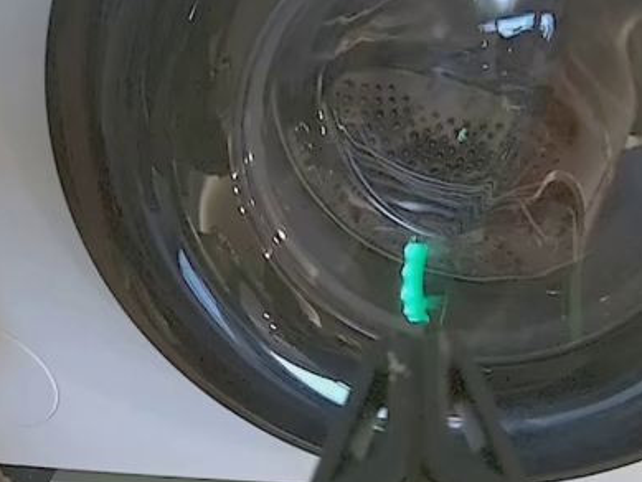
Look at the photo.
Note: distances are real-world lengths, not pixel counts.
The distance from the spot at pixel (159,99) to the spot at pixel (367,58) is 12.0 cm.
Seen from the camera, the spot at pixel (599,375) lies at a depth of 51.2 cm.
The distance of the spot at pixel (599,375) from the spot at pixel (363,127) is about 22.2 cm.
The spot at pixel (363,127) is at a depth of 50.4 cm.
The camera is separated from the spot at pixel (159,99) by 47.2 cm.
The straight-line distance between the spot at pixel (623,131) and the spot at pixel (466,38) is 10.7 cm.
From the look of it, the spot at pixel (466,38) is 46.0 cm from the camera.
